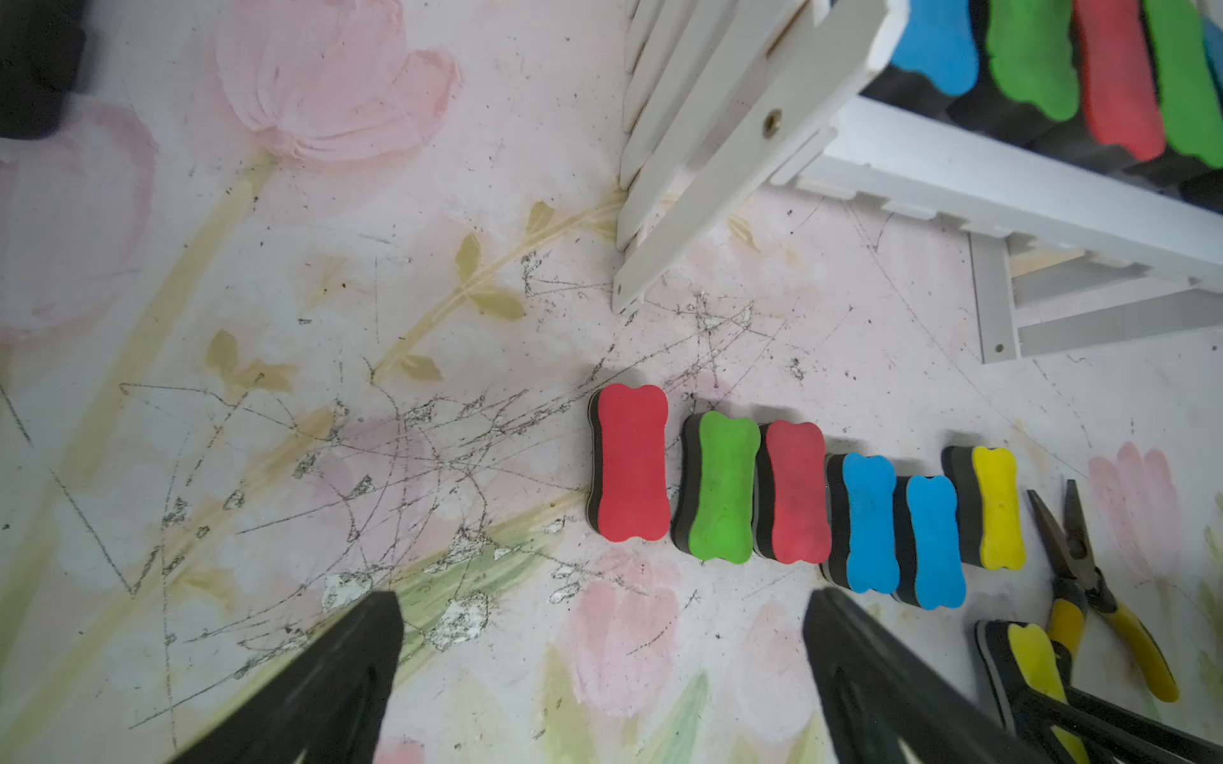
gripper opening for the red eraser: 3.6 cm
